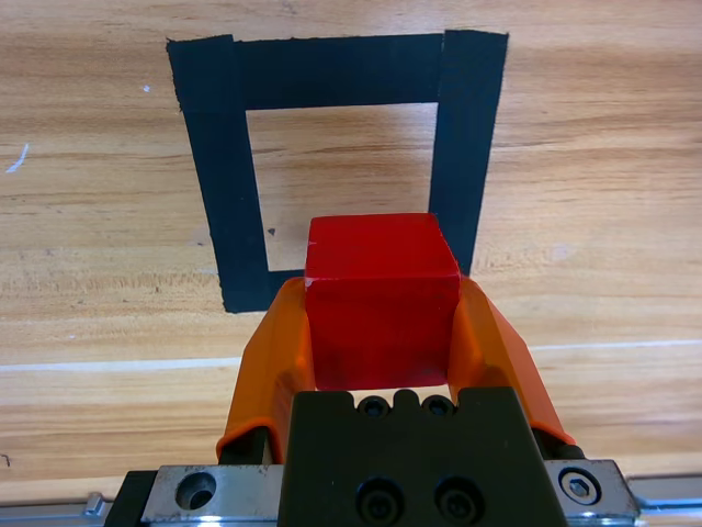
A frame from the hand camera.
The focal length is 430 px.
[request] Not the pixel distance, the real one: how far is the point at (658,408) from the red cube at (381,298)?
[reply] 0.209 m.
[request] With the red cube at (381,298) as zero, what's the depth of the point at (63,131)?
[reply] 0.029 m.
[request] What is the distance between the camera and the point at (178,119)?
[reply] 0.139 m.
